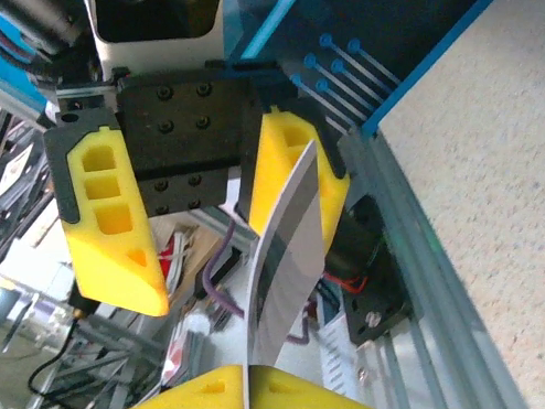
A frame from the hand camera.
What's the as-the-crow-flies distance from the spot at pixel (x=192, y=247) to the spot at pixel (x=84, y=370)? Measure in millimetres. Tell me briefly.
About 3297 millimetres, straight-line.
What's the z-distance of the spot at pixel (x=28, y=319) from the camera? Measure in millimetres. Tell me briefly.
About 3073 millimetres from the camera.
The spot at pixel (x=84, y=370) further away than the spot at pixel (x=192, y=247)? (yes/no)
Yes
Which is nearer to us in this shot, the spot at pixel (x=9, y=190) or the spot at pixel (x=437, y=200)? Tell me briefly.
It looks like the spot at pixel (x=437, y=200) is nearer.
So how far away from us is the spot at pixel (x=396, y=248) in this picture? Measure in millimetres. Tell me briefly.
It's about 456 millimetres away.
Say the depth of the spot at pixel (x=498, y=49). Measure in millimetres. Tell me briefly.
Maybe 503 millimetres.
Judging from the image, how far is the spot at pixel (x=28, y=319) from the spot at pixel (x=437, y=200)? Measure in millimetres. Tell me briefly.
Around 3419 millimetres.
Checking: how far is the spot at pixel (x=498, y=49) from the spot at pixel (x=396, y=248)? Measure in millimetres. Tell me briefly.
I'd say 254 millimetres.
